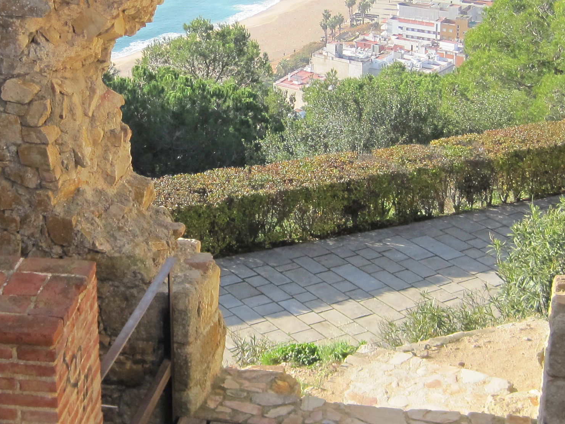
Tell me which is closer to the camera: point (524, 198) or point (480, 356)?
point (480, 356)

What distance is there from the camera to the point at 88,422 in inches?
161

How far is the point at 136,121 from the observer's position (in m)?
15.1

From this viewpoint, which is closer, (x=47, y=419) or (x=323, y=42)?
(x=47, y=419)

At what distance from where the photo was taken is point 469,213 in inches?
521

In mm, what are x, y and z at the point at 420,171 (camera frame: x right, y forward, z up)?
(1496, 12585, 451)

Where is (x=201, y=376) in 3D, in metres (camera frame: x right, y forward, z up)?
(-0.42, 5.95, -0.85)

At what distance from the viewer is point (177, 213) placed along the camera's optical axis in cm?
1159

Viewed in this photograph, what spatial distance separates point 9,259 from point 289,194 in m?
8.05

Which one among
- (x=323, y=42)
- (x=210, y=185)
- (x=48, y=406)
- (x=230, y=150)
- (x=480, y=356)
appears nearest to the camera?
(x=48, y=406)

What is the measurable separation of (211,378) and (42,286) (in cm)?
247

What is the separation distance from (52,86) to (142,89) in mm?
10474

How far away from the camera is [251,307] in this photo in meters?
10.9

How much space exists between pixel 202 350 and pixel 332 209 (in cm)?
654

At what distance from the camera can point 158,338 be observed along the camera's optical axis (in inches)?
228

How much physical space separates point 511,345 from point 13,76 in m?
4.34

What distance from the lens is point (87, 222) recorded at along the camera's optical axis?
18.1ft

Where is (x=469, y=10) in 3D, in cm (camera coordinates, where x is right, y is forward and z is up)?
(472, 2924, 512)

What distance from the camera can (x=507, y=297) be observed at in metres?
9.93

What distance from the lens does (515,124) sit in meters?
16.7

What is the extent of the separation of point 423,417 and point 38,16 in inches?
110

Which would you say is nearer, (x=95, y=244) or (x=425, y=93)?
(x=95, y=244)

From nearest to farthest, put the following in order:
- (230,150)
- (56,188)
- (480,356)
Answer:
(56,188)
(480,356)
(230,150)
